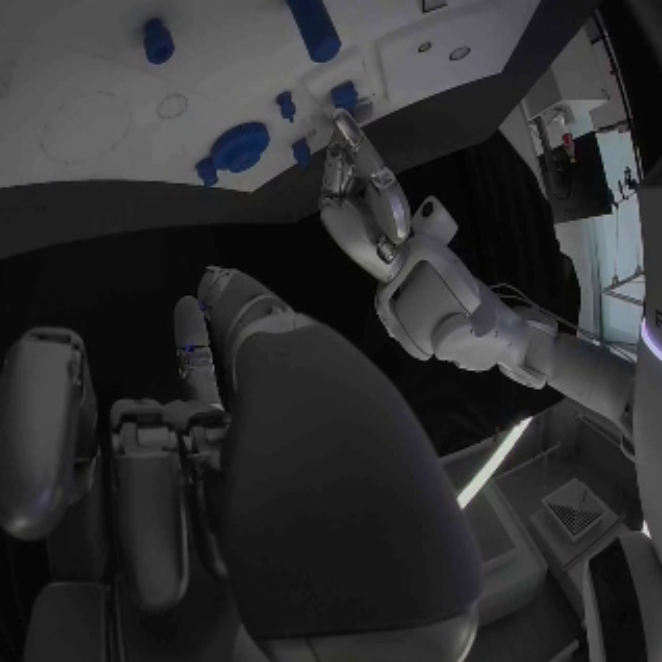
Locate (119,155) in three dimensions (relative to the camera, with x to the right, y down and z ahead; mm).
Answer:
(-158, -121, 164)

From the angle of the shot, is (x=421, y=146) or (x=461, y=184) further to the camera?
(x=461, y=184)

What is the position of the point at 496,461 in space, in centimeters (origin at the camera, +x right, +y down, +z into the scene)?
(111.4, 62.6, 162.1)

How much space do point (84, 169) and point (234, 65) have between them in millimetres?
134

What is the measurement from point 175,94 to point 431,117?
1.284ft

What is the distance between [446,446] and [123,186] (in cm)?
134.6

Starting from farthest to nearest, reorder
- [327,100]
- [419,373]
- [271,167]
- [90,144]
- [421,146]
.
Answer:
1. [419,373]
2. [421,146]
3. [271,167]
4. [327,100]
5. [90,144]

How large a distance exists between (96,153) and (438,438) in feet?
4.36

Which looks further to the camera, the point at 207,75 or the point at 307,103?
the point at 307,103

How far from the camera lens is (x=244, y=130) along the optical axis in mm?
234

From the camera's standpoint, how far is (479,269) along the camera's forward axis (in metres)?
1.32

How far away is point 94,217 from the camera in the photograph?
0.22 m

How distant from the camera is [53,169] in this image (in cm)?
12.1

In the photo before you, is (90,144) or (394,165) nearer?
(90,144)

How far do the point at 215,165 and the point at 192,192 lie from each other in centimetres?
8.7

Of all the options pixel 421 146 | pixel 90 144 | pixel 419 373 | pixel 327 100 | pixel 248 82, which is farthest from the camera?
pixel 419 373

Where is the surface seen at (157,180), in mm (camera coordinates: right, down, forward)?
(-170, -132, 235)

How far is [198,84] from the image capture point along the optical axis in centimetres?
13.9

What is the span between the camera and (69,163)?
130 mm

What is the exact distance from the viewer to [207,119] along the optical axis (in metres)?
0.20

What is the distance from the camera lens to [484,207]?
1.33 meters

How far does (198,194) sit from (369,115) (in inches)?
9.31

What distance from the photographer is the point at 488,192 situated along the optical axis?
1.34 meters
